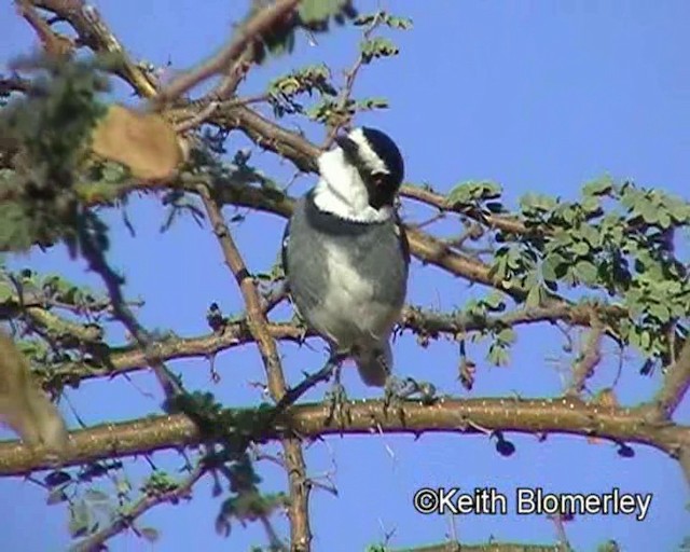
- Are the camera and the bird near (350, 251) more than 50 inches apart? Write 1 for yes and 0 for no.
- 0
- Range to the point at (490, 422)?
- 24 inches from the camera.
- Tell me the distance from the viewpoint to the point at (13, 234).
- 17 inches, roughly.
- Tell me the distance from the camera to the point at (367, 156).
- 31 inches from the camera.
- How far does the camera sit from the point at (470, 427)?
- 24 inches.
